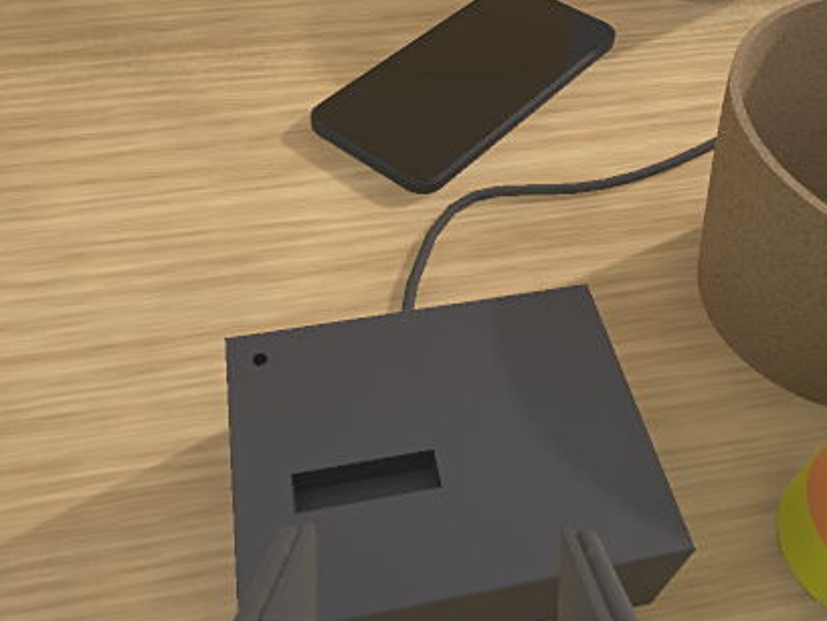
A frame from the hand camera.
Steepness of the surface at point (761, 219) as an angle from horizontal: 81°
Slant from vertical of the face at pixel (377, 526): 90°
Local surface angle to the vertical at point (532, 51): 90°
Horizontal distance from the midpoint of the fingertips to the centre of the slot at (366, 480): 1.8 inches
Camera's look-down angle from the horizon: 53°
